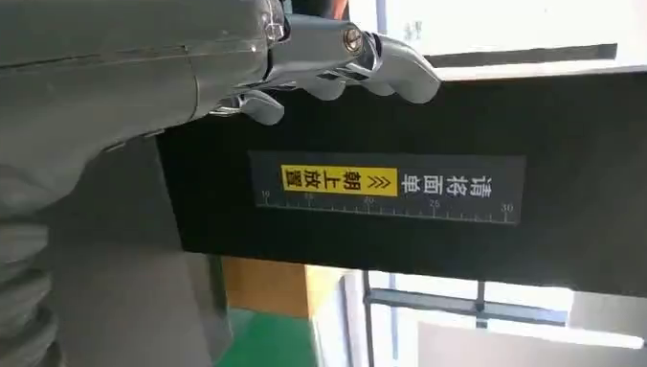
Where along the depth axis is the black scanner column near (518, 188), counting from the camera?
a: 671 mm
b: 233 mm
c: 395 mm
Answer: b
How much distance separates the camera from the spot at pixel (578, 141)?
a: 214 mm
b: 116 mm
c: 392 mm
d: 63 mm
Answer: a
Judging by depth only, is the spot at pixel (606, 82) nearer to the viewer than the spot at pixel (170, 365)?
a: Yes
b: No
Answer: a
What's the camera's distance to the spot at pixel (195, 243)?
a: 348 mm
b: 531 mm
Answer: a
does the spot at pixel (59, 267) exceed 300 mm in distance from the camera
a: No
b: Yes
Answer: a
